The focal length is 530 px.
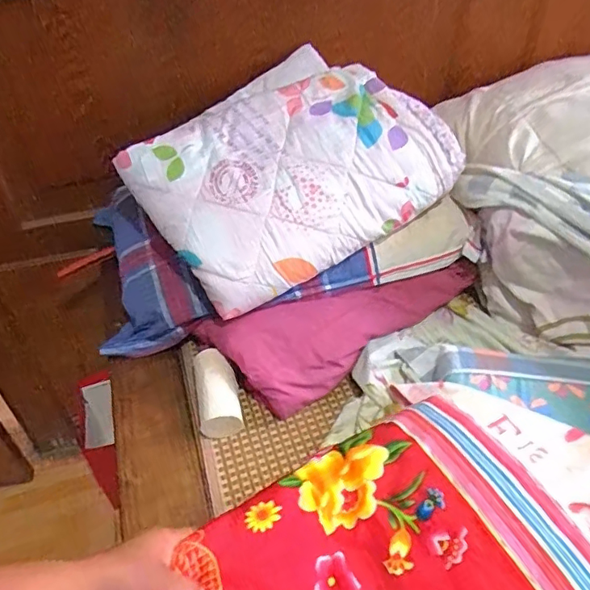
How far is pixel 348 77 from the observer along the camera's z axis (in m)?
0.845

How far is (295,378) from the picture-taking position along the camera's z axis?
74.9 centimetres

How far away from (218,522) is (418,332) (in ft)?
1.523

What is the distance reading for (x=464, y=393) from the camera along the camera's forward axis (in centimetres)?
67.4

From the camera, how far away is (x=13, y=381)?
1.242 meters

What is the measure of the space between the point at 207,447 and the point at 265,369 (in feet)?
0.439

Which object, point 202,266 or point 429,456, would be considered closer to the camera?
point 429,456

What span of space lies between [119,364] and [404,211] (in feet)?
1.673

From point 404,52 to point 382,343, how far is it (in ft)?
1.995

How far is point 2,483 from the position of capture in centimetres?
137.5

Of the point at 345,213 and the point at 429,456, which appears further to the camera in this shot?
the point at 345,213

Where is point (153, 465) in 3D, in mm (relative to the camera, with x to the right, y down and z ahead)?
(-189, 228, 705)

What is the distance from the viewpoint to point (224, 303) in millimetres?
743

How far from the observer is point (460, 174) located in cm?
84.4

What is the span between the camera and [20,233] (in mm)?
1016

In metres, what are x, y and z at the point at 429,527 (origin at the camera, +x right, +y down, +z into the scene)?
(0.130, 0.225, 0.511)

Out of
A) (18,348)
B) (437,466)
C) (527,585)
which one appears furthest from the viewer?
(18,348)

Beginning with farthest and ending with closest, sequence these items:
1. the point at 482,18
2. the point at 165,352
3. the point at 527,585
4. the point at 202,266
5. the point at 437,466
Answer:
1. the point at 482,18
2. the point at 165,352
3. the point at 202,266
4. the point at 437,466
5. the point at 527,585

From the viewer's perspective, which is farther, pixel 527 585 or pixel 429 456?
pixel 429 456

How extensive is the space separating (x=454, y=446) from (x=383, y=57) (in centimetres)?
79.4

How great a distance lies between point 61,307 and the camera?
114.9 centimetres

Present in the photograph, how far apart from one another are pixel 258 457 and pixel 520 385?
366mm

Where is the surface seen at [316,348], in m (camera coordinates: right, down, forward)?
(0.032, 0.078, 0.767)
